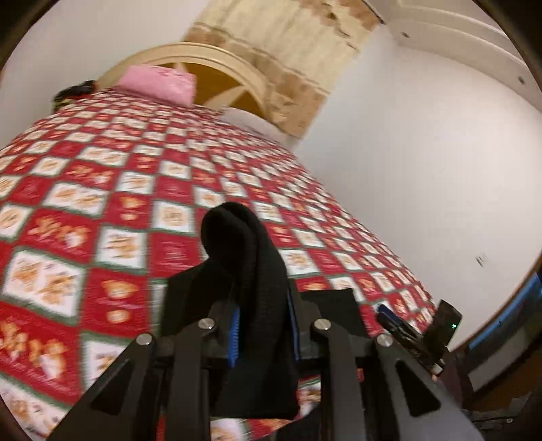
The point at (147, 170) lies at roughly 0.424 metres from the camera.
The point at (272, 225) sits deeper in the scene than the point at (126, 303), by 0.325 metres.
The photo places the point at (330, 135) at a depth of 2.082 metres.
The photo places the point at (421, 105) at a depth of 1.185 metres.
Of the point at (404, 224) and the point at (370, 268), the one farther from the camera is the point at (404, 224).
